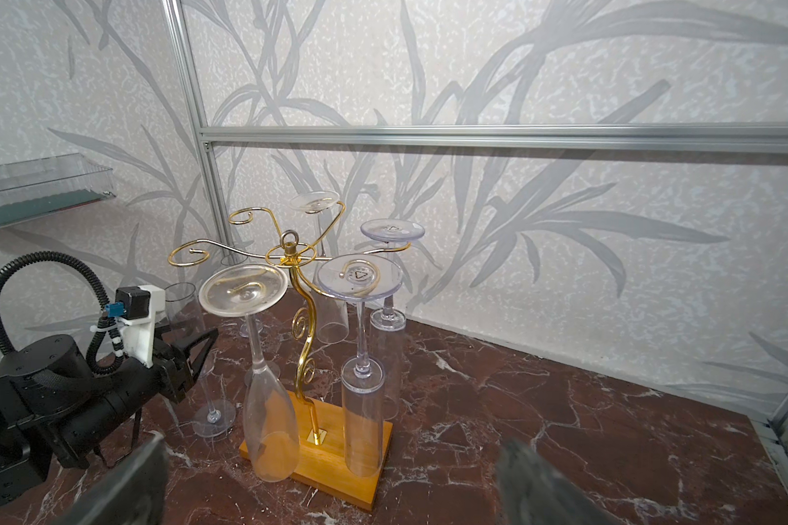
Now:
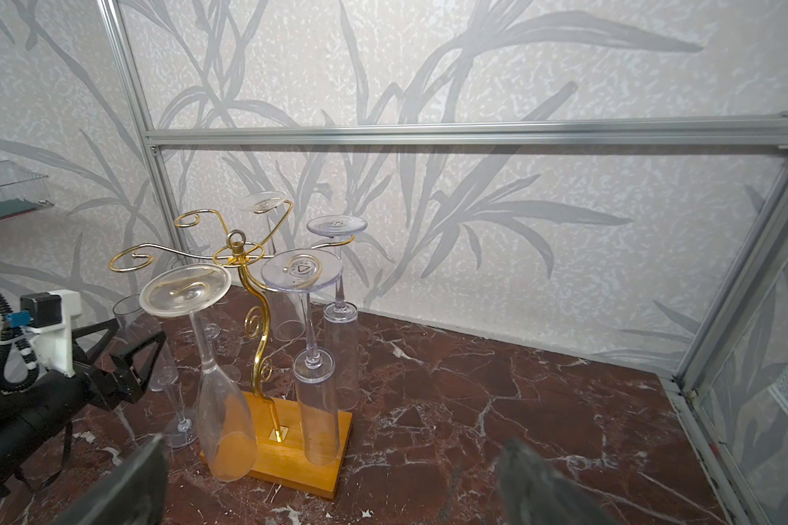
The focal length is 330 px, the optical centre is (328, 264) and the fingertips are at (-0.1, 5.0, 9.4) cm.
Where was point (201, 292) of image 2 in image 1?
[257, 292]
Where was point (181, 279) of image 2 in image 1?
[237, 278]
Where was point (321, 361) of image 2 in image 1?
[370, 371]
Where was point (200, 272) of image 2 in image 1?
[255, 272]
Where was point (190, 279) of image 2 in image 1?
[246, 278]
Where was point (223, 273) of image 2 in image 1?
[278, 274]
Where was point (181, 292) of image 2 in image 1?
[237, 291]
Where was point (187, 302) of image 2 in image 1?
[244, 302]
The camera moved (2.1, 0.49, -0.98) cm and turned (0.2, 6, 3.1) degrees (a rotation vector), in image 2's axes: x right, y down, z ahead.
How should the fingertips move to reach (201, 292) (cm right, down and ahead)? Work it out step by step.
Match in image 1: (257, 292)
Lens distortion: small
Without the rotation = (257, 292) rotated by (-0.2, -6, -3.1) degrees = (222, 299)
Disparity in x = 222 − 201 = 21 px
Pixels from centre = 222 − 328 = -106 px
Depth = (focal length × move right − pixels from centre × move ahead) / disparity = (330 × 2.1 − (-106) × (-0.98)) / 21 = (693 − 103.88) / 21 = 589.12 / 21 = 28.1 cm
Right of the camera ≈ -10.8 cm
Down from the camera ≈ 2.2 cm
From the fingertips = (right, down, depth) − fingertips = (-10.8, 2.2, 28.1) − (-0.1, 5.0, 9.4) = (-10.7, -2.8, 18.7) cm
If I closed now, would that point be between the fingertips? no
